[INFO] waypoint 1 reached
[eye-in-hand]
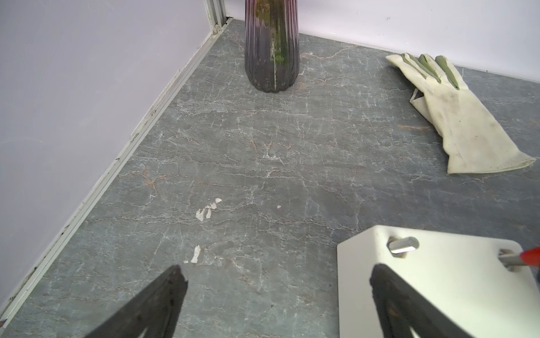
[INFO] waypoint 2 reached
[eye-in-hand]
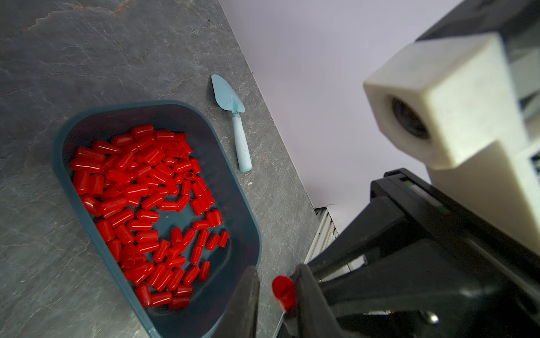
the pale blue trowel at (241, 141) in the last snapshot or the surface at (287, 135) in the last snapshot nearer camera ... the pale blue trowel at (241, 141) in the last snapshot
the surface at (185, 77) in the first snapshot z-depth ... 39.1 centimetres
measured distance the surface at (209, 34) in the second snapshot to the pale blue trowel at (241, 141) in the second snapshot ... 24.0 centimetres
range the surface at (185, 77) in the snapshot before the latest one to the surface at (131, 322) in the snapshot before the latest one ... 41.3 centimetres
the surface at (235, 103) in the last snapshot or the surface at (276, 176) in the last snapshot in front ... the surface at (235, 103) in the last snapshot
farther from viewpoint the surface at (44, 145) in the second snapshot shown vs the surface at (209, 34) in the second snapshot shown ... the surface at (209, 34) in the second snapshot shown
